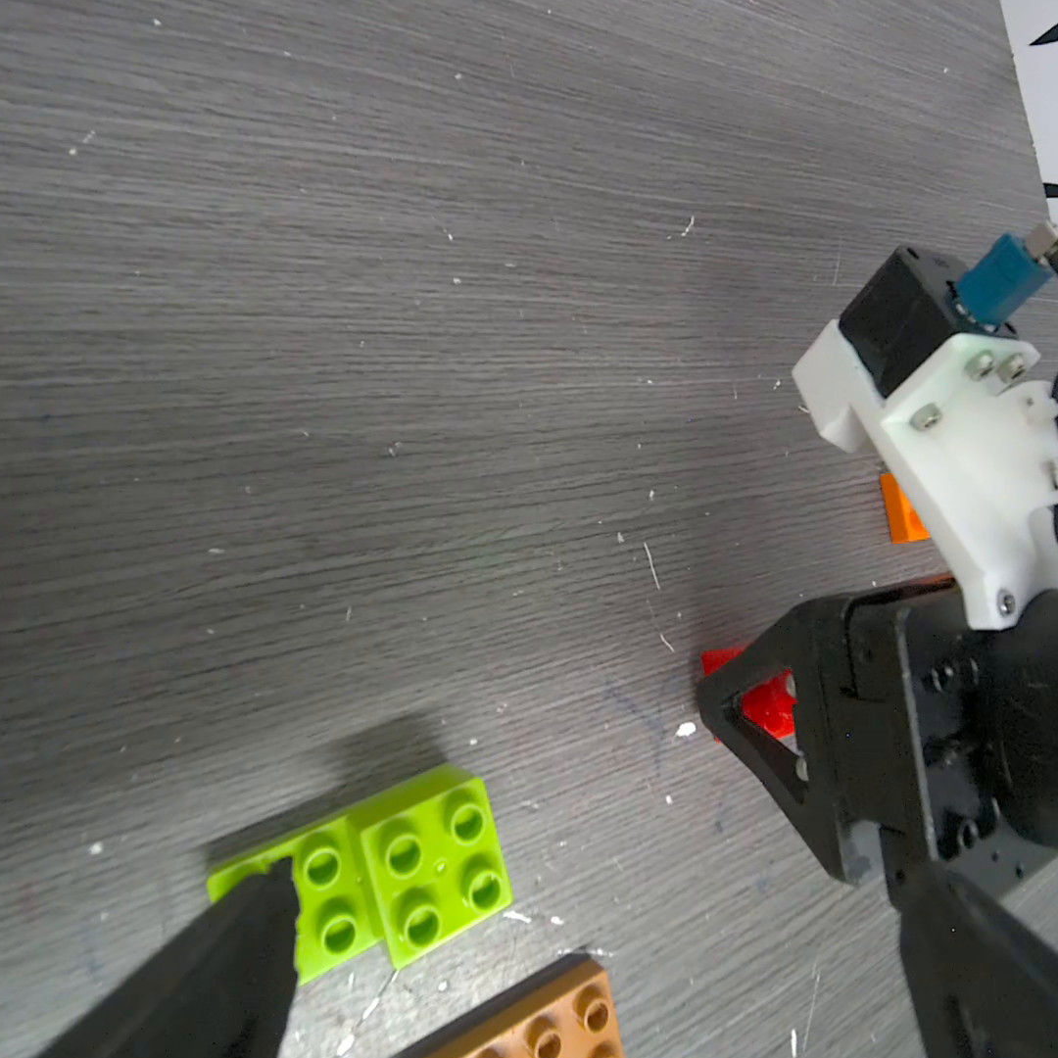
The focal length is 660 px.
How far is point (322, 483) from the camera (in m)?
0.188
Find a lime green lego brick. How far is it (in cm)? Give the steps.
Pixel: (425, 826)
Edge pixels: (368, 882), (497, 845)
Span in the image = sqrt((497 - 368)^2 + (882 - 845)^2) = 134 px
Actual span: about 3.1 cm
Depth = focal length * actual span / span in the image = 660 * 3.1 / 134 = 15.3 cm
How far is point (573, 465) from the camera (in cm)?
23.0
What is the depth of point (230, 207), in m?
0.186
